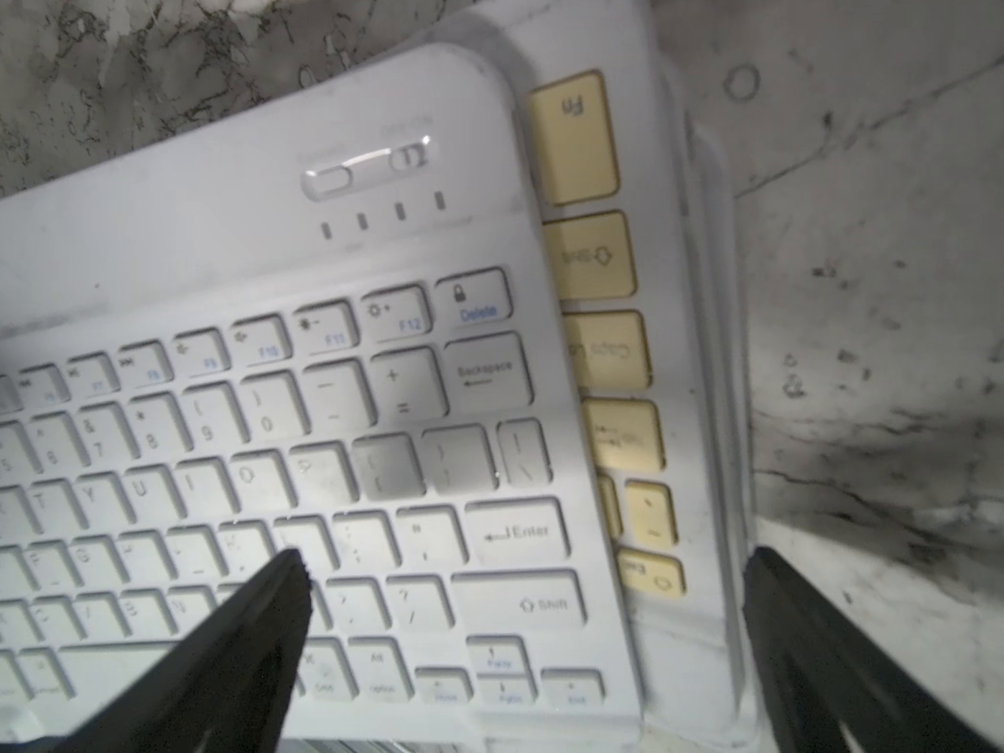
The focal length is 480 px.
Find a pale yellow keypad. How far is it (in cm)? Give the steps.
Position in the image: (569, 116)
Edges: (536, 145), (611, 132)
Span in pixels = √((611 − 536)² + (145 − 132)²) = 76 px
Real span ≈ 1.2 cm
Distance from the camera = focal length × real span / span in pixels = 480 × 1.2 / 76 = 7.6 cm
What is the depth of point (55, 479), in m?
0.13
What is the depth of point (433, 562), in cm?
10.7
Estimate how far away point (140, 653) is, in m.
0.15
